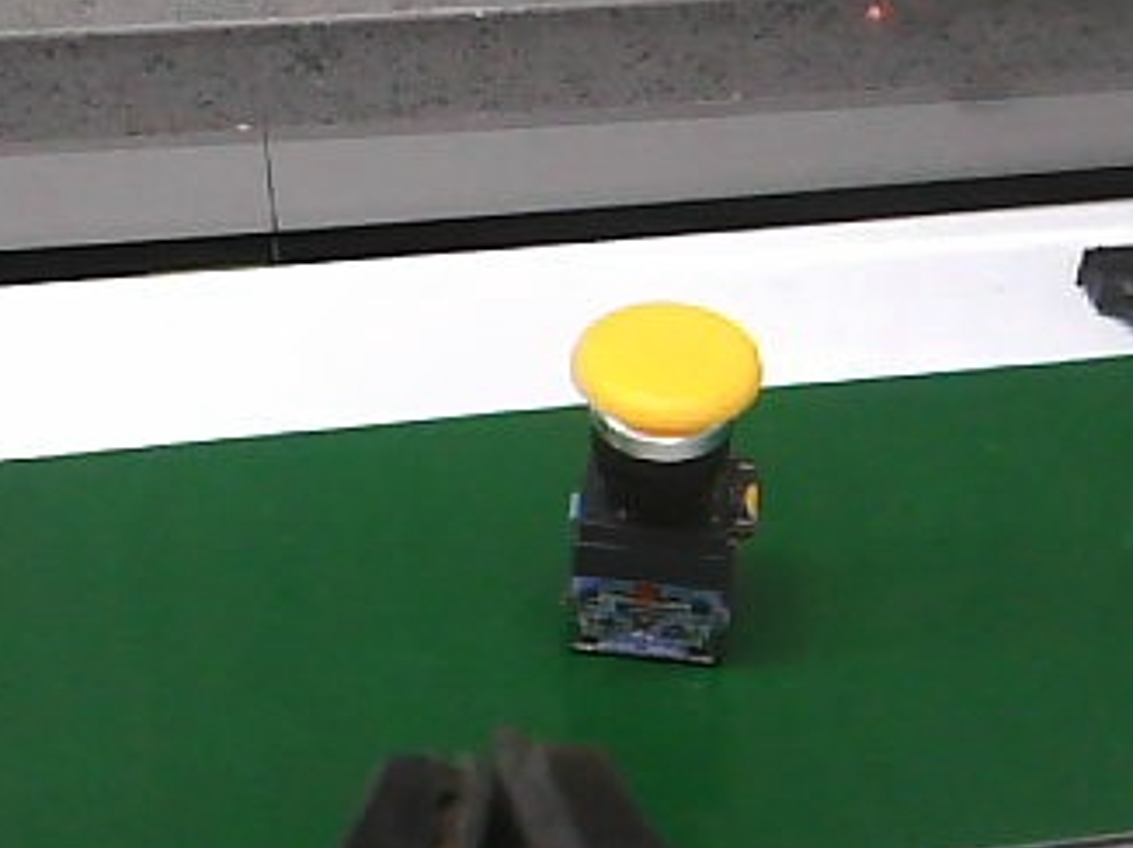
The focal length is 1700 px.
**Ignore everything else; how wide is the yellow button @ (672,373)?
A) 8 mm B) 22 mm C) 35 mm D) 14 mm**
C) 35 mm

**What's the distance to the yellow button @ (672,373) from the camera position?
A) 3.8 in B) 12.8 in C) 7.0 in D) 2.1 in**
B) 12.8 in

